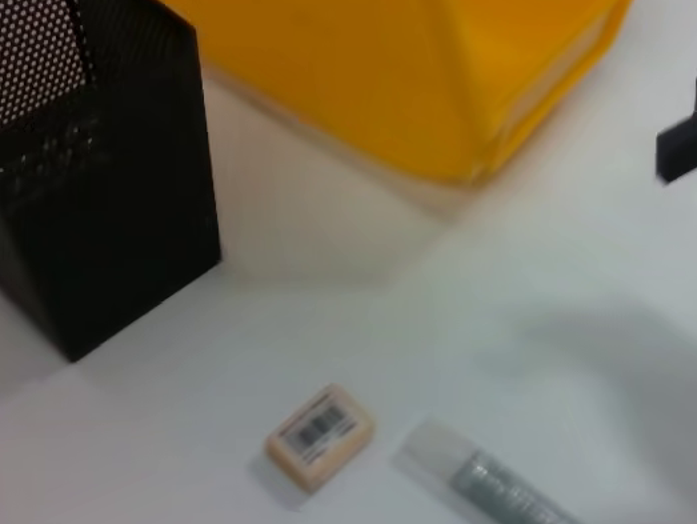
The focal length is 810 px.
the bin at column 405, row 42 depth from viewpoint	30.0cm.
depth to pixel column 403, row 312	32.2cm.
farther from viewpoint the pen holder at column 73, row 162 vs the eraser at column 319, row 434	The eraser.
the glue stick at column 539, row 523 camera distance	26.0cm.
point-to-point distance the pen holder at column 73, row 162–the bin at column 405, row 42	13.0cm.
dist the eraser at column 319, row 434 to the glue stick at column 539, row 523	7.7cm.
